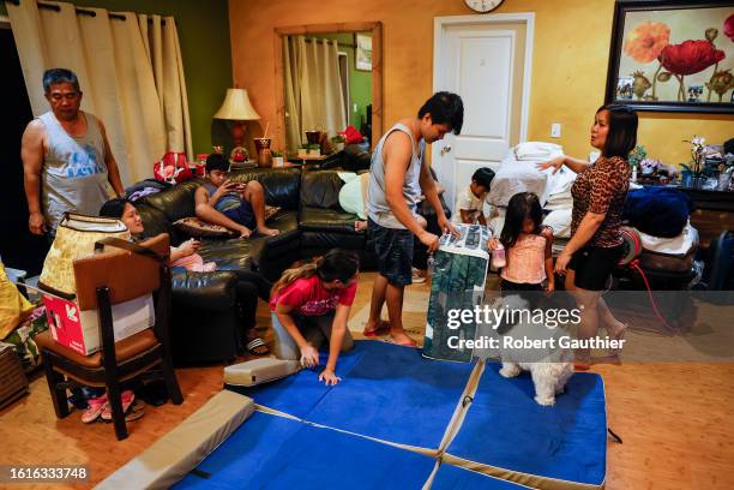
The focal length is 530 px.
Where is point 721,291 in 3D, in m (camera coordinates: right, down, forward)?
(2.33, 0.30, 3.48)

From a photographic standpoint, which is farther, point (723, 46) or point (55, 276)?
point (723, 46)

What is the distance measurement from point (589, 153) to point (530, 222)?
2373 millimetres

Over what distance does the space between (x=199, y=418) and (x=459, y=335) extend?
1.29 meters

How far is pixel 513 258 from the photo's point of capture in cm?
262

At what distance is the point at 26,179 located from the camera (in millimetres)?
2854

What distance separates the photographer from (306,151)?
18.2 ft

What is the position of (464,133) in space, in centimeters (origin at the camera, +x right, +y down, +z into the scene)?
(92, -105, 499)

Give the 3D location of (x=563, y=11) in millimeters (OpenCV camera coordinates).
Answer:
(1616, -1923, 4363)

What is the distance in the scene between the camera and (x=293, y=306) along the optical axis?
245cm

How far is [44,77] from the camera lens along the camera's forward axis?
279cm

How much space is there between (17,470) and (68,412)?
0.37 m

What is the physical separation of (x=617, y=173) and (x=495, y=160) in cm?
267

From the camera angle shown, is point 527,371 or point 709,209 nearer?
point 527,371

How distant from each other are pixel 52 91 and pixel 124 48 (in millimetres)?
1790

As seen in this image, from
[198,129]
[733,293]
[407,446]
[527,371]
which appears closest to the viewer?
[407,446]

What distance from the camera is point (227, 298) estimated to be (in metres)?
2.63

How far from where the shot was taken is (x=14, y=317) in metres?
2.67

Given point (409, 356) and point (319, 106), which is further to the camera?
point (319, 106)

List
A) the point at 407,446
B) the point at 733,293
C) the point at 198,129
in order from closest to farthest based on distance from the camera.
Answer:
the point at 407,446 → the point at 733,293 → the point at 198,129

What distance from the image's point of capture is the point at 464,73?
4.84 metres

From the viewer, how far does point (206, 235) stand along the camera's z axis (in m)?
3.65

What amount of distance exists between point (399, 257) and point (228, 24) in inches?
156
